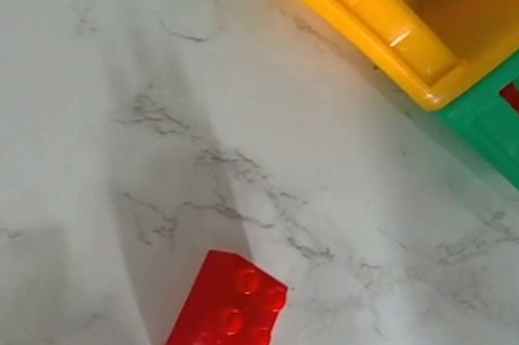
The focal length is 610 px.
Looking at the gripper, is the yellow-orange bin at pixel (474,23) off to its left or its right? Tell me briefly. Right for the yellow-orange bin at pixel (474,23).
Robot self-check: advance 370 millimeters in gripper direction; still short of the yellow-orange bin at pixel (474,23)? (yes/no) no
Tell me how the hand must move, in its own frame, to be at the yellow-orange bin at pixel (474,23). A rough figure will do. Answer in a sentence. You'd move 117 millimeters to the right, 48 millimeters down and 211 millimeters forward.
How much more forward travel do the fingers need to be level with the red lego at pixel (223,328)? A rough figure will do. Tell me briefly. The red lego at pixel (223,328): 83 millimeters.
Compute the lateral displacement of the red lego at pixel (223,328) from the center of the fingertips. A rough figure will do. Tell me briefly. 5 millimeters to the left or so.
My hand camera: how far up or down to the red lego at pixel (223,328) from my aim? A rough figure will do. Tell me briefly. 116 millimeters down in the wrist view.
